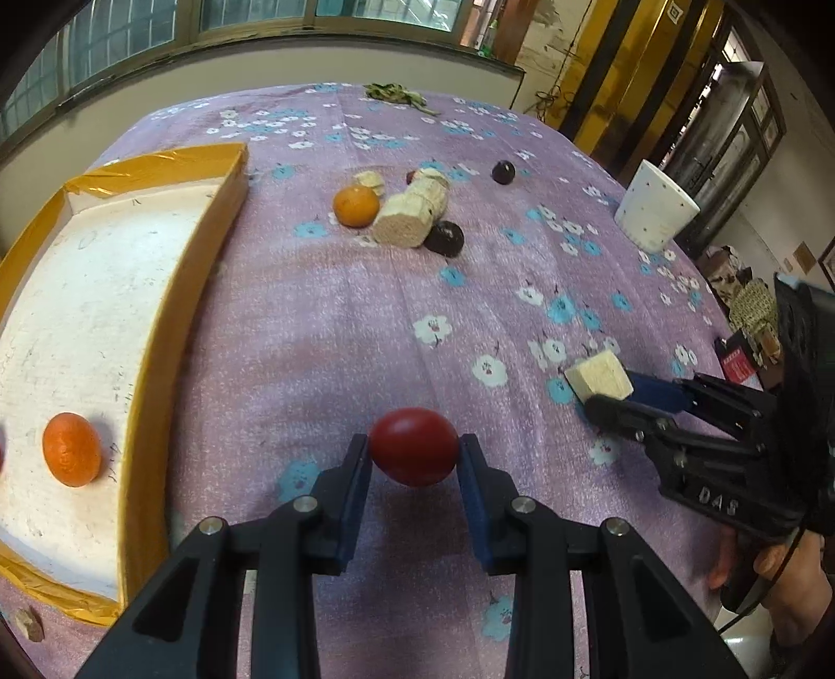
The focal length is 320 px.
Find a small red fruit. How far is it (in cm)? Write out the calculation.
Pixel: (413, 444)
Edge pixels: (369, 447), (457, 447)
Apparent size = 457 - 369 = 88 px
Physical size ≈ 3.1 cm
Distance = focal length * physical size / apparent size = 320 * 3.1 / 88 = 11.3 cm
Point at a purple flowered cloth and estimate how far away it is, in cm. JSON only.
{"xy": [320, 331], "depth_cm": 16.2}
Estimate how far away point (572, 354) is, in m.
0.192
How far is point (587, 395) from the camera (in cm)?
16.3
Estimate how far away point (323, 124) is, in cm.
31.4
